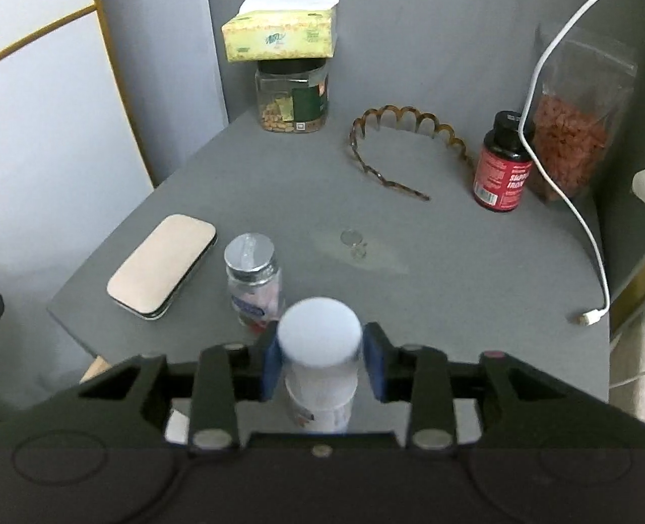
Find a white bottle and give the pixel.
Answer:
(319,333)

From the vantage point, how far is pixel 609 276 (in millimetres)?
291

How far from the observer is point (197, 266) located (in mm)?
317

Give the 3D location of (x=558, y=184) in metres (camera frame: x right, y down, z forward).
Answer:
(0.257, -0.080, 0.337)

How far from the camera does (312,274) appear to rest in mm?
317

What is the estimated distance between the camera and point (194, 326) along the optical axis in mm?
285

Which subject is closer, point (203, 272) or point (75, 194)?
point (203, 272)

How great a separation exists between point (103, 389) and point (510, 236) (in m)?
0.364

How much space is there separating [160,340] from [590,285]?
392 mm

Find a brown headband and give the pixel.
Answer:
(353, 144)

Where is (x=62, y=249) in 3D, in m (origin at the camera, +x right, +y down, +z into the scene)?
(-0.359, -0.010, 0.420)

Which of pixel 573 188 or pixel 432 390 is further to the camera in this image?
pixel 573 188

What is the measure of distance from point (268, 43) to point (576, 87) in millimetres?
343

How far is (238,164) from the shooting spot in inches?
16.69

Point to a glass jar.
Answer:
[293,104]

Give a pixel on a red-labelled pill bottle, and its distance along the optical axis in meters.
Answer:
(502, 165), 0.322 meters

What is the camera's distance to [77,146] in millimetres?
388

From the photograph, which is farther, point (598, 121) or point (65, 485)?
point (598, 121)

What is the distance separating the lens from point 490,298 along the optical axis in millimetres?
293

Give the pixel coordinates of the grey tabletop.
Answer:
(441, 296)

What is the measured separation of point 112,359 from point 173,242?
0.393 ft

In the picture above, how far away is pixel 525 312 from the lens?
28.1cm

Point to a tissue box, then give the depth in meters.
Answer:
(280, 34), 0.354 meters
